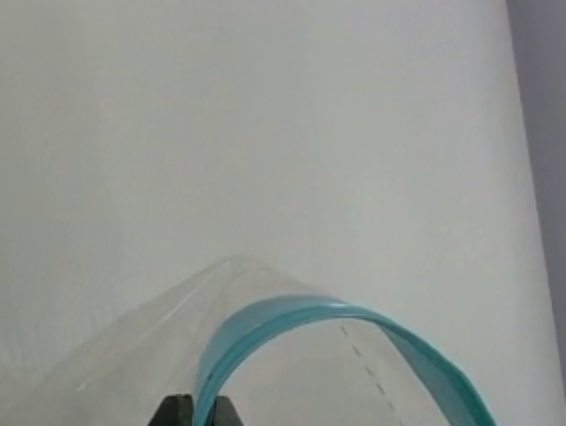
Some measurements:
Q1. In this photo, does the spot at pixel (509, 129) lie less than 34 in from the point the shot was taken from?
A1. yes

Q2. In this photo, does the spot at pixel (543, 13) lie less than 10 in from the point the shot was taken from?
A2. no

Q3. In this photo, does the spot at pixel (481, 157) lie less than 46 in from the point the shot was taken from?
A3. yes

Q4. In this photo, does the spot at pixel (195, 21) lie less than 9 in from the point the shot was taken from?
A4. no

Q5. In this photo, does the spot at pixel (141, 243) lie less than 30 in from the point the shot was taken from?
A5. yes

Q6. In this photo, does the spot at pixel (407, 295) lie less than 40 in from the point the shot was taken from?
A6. yes

